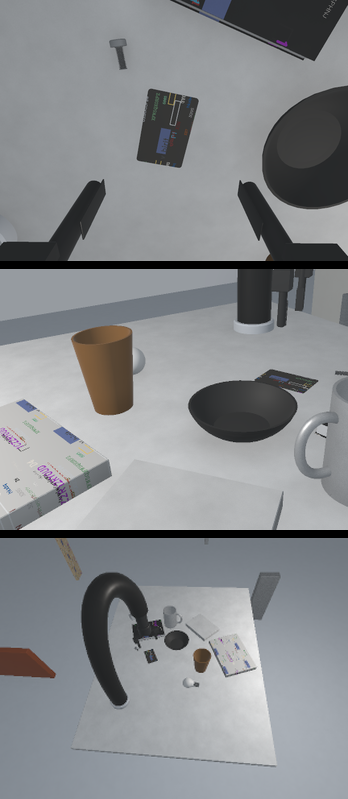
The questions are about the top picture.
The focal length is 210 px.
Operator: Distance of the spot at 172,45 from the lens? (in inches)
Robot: Approximately 7.8 inches.
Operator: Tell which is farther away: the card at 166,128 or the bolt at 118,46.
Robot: the card
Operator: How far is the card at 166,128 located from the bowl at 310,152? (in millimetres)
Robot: Somewhere around 170 millimetres.
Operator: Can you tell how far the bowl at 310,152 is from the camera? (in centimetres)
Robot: The depth is 23.9 centimetres.
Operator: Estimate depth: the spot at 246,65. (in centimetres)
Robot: Roughly 20.6 centimetres.
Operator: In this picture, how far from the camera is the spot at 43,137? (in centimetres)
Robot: Looks like 22.7 centimetres.
